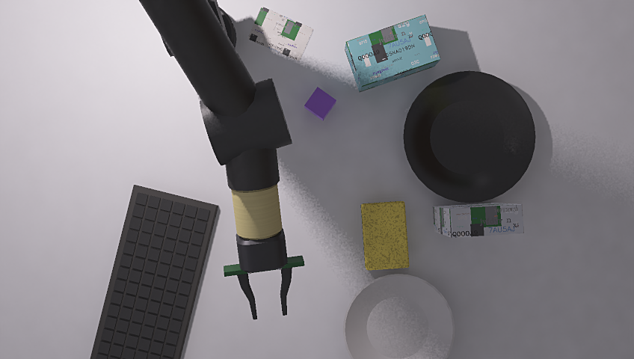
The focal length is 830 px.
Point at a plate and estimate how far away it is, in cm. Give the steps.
Location: (469, 136)
Edges: (423, 90), (515, 183)
Size in the image = sqrt((515 - 423)^2 + (183 - 90)^2) = 131 px
Actual size: about 19.4 cm
Depth = focal length * actual size / size in the image = 830 * 19.4 / 131 = 122.9 cm
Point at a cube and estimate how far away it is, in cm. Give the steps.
Location: (320, 103)
Edges: (310, 96), (329, 110)
Size in the image = sqrt((329 - 310)^2 + (110 - 96)^2) = 24 px
Actual size: about 3.5 cm
Depth = focal length * actual size / size in the image = 830 * 3.5 / 24 = 121.0 cm
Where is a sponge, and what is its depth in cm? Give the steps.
Location: (385, 235)
Edges: (382, 202), (387, 268)
Size in the image = sqrt((387 - 382)^2 + (268 - 202)^2) = 66 px
Actual size: about 9.8 cm
Depth = focal length * actual size / size in the image = 830 * 9.8 / 66 = 123.2 cm
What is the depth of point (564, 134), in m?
1.252
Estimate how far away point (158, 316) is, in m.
1.238
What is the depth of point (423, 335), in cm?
124.5
